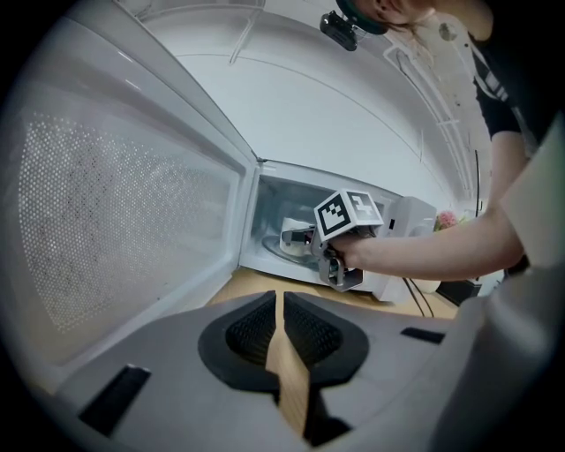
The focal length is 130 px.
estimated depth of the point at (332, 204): 20.1 centimeters.
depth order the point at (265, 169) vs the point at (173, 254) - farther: The point at (265, 169).
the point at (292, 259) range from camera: 31.1 centimeters.
